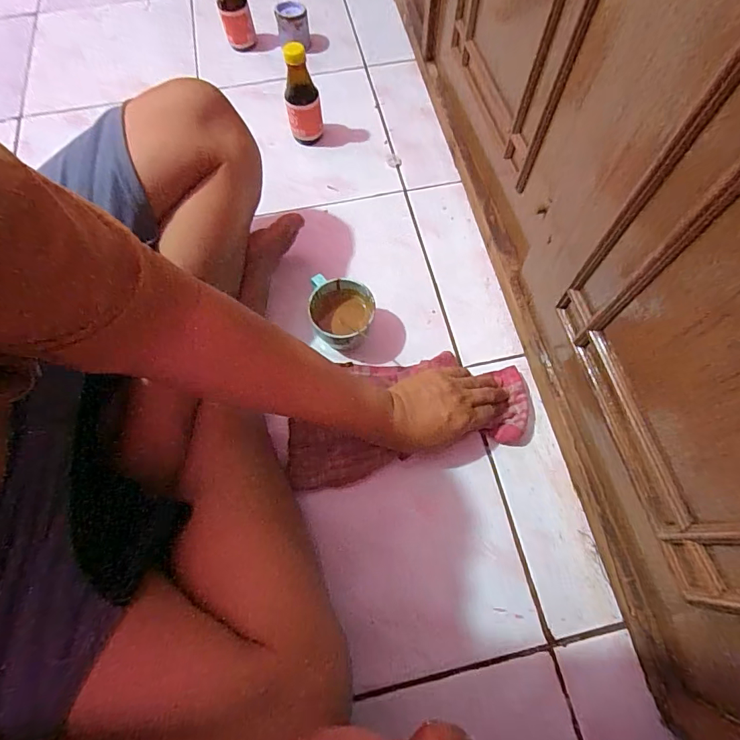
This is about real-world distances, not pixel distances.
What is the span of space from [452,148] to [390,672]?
70.4 centimetres

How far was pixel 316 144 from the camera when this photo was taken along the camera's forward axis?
0.717 m

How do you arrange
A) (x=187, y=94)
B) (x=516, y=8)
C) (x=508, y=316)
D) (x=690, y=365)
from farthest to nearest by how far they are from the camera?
(x=516, y=8) → (x=508, y=316) → (x=187, y=94) → (x=690, y=365)

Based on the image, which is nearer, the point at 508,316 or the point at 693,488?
the point at 693,488

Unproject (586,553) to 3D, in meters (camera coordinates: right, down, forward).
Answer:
(0.234, 0.196, 0.480)

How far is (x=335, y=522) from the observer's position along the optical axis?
501mm

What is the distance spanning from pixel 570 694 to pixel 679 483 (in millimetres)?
240

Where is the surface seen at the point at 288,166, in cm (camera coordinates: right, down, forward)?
(-13.4, -34.0, 70.6)

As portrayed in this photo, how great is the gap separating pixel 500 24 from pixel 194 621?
3.890ft

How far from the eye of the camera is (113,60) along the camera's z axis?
1017 millimetres

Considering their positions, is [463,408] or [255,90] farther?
[255,90]

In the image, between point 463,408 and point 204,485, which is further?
point 463,408

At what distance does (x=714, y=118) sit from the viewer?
0.797 feet

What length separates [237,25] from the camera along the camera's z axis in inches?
32.14

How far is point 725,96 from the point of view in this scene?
0.233 metres

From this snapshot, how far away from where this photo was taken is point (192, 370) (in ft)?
1.132

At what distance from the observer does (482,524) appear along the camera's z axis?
48.6cm

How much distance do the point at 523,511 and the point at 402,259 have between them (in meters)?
0.371

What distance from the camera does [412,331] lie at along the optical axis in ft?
1.919

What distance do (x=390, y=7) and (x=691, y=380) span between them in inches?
44.97

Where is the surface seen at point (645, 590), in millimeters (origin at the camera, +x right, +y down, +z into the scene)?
(267, 211, 433)

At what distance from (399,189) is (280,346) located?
0.420 meters

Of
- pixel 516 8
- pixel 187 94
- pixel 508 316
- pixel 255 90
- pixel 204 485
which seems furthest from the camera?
pixel 516 8
